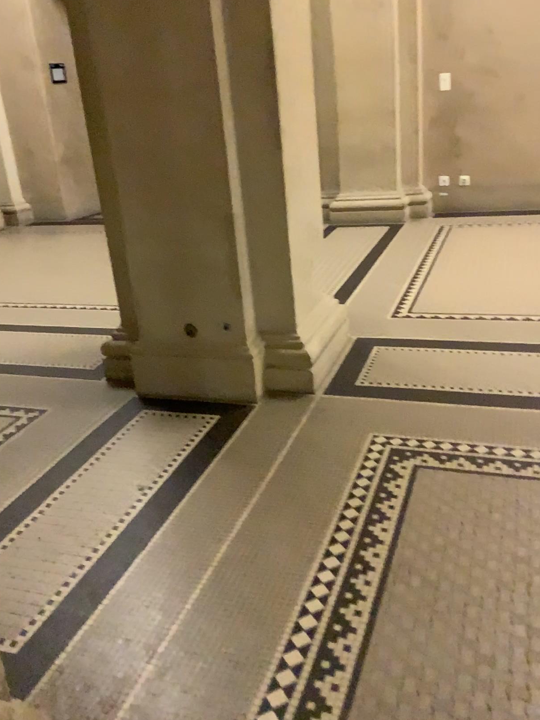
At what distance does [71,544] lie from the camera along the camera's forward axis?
2.29 m

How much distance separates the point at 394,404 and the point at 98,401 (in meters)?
1.38

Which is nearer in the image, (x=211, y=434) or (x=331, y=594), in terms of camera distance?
(x=331, y=594)

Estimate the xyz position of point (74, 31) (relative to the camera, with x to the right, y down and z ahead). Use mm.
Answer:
(-871, -1464, 3079)

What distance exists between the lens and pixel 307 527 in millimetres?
2267

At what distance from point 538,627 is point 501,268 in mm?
3212

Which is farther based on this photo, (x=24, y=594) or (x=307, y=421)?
(x=307, y=421)

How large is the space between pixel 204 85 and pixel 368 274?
2300 mm

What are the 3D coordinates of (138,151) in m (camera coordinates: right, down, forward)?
(-0.55, -0.87, 2.92)

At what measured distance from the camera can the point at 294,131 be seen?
3.00m

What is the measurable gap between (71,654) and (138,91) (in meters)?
2.08

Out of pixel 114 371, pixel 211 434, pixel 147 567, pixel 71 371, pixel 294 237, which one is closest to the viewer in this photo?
pixel 147 567

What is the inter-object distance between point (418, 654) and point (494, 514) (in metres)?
0.64

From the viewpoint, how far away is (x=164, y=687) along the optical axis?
1.73 m

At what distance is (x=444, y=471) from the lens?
8.18ft

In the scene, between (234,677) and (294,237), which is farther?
(294,237)

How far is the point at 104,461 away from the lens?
2.78 metres

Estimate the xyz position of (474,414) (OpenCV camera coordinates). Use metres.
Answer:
(0.83, 0.22, 2.87)

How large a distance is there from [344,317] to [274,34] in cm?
146

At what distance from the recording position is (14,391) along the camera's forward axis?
3.55m

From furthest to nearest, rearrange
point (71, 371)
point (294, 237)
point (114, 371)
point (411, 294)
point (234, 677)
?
point (411, 294) > point (71, 371) > point (114, 371) > point (294, 237) > point (234, 677)

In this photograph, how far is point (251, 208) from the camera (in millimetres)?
3022

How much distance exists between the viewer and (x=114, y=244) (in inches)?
124
